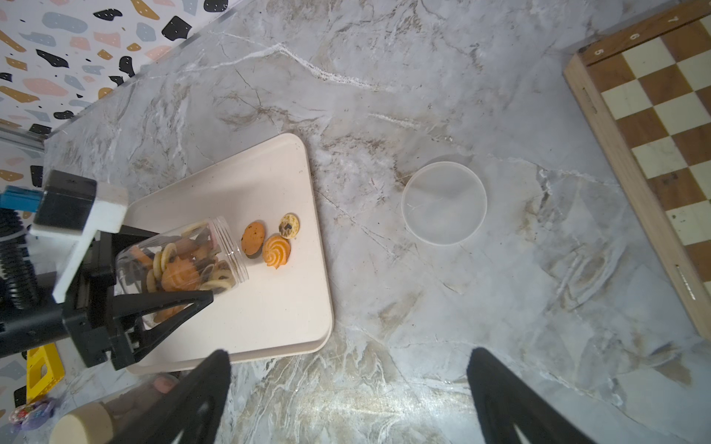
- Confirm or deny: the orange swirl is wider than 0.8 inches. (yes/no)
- yes
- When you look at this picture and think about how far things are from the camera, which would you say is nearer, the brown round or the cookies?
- the cookies
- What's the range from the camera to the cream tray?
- 12.9 inches
